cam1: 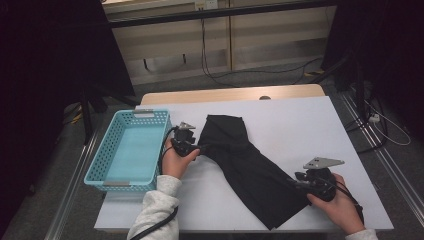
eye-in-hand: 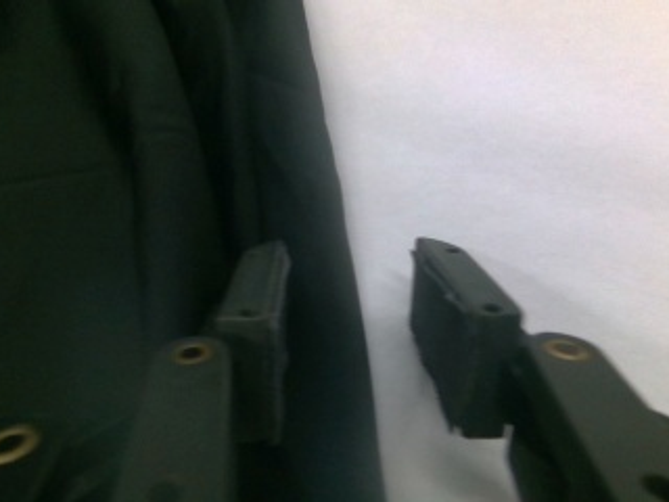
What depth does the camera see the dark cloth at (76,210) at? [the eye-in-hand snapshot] The dark cloth at (76,210) lies at roughly 15.0 cm from the camera.
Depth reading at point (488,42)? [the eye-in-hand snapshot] Point (488,42) lies at roughly 15.6 cm from the camera.
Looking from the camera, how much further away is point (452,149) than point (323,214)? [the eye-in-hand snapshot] The distance from the camera to point (452,149) exceeds that to point (323,214) by 2.1 cm.
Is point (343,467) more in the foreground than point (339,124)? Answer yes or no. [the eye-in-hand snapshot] Yes.
